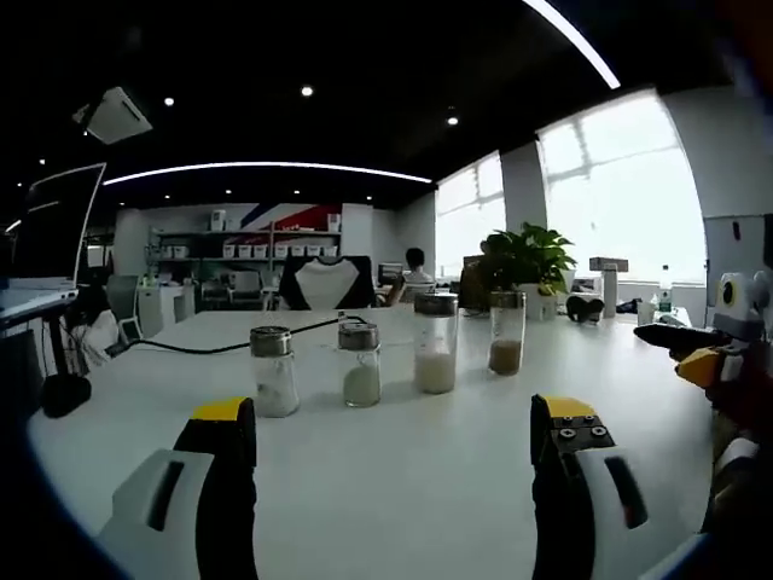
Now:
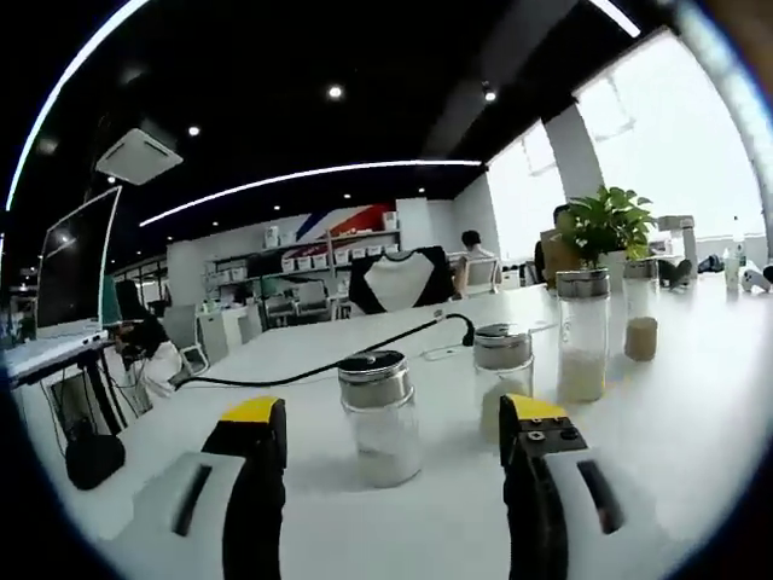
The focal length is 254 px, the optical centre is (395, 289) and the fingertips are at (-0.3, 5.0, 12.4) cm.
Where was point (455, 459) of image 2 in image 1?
[323, 408]
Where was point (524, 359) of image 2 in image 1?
[371, 346]
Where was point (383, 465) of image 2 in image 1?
[272, 400]
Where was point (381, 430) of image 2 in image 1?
[272, 375]
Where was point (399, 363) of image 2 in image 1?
[285, 332]
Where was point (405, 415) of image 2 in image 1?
[287, 366]
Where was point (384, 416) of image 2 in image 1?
[274, 364]
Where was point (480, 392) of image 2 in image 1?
[344, 369]
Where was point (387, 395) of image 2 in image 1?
[276, 350]
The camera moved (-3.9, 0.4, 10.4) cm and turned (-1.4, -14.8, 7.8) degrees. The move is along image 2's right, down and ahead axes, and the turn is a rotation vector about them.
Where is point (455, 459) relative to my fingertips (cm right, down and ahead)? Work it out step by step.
Match in image 1: (323, 408)
Lens distortion: too large to triangulate
Depth ≈ 15.1 cm
Right of the camera ≈ 4.4 cm
Down from the camera ≈ 12.4 cm
Offset = (right, down, depth) - fingertips = (4.4, 12.4, 15.1) - (-0.3, 5.0, 12.4) = (4.7, 7.4, 2.7) cm
Between the fingers? no
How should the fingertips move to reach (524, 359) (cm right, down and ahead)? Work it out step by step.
Match in image 1: (371, 346)
Lens distortion: too large to triangulate
Depth ≈ 15.3 cm
Right of the camera ≈ 8.9 cm
Down from the camera ≈ 4.8 cm
Offset = (right, down, depth) - fingertips = (8.9, 4.8, 15.3) - (-0.3, 5.0, 12.4) = (9.2, -0.2, 2.9) cm
Between the fingers? no
